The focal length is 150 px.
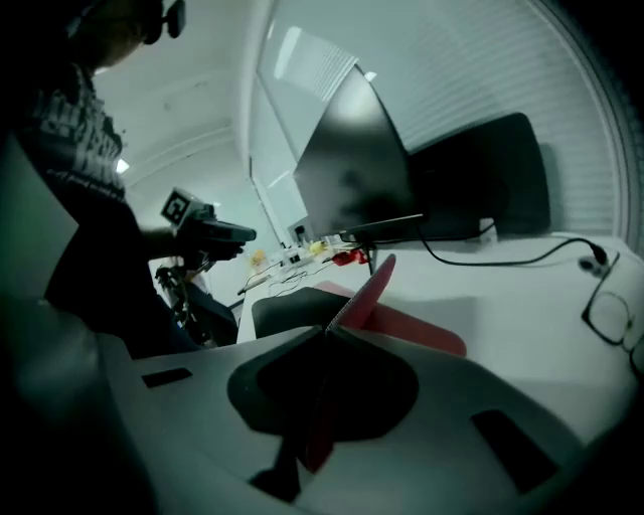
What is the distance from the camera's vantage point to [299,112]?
0.69 metres

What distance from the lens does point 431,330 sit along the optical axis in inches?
6.48

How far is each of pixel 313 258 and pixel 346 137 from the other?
1.981 ft

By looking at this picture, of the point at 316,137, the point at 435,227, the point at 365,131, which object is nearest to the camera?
the point at 365,131

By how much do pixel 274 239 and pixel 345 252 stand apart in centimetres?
285.1

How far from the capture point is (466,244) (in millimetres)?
300

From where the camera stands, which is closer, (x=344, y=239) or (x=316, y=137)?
(x=316, y=137)

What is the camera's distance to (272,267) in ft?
3.19

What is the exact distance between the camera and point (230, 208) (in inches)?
110.15

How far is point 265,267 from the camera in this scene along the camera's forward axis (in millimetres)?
1028

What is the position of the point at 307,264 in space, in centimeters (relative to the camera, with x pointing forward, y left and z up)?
(79.4, 10.2, -6.4)

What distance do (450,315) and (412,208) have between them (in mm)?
200

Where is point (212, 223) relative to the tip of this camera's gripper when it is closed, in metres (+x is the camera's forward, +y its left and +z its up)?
(0.138, 0.208, 0.106)

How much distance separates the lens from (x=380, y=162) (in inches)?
11.06

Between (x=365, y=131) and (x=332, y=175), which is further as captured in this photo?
(x=332, y=175)

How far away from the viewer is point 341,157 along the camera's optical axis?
376 millimetres

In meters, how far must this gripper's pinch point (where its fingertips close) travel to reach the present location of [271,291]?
0.55

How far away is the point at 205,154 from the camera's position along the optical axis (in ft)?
8.19

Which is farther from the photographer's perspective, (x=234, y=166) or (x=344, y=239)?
(x=234, y=166)

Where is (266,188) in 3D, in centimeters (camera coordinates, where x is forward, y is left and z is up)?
(209.5, 91.1, 95.6)

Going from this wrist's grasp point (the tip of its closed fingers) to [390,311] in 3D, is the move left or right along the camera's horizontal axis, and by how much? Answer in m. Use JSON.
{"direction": "right", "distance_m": 0.115}

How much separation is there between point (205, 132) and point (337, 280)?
164.30 inches

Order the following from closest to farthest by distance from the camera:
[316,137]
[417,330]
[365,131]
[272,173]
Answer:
[417,330], [365,131], [316,137], [272,173]

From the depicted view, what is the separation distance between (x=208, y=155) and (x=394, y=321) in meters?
4.25

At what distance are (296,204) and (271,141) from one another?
0.66m

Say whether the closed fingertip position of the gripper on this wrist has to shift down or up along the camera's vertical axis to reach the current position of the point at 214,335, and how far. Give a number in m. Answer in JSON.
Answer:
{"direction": "down", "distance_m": 0.503}

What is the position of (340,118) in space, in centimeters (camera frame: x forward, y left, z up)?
(30.6, -3.5, 33.6)
